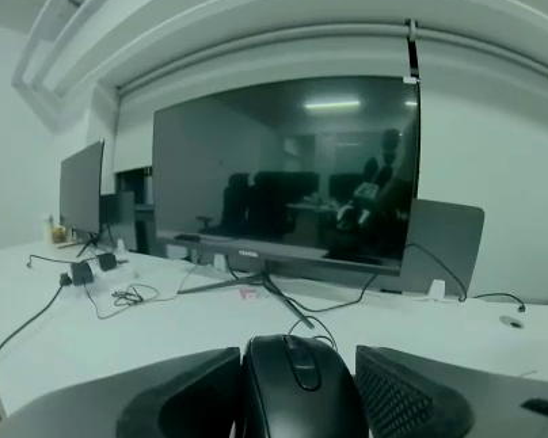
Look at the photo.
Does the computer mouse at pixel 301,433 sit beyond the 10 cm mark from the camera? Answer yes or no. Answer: No
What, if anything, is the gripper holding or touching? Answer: The gripper has a black computer mouse between its fingers.
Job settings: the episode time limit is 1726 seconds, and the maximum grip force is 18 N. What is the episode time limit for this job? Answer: 1726 seconds
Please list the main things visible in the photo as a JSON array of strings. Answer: ["computer mouse", "monitors", "cables", "white desk", "gripper fingers"]
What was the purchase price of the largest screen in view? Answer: The price of the screen cannot be determined from the photo.
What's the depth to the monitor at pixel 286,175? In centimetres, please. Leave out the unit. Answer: 39.6
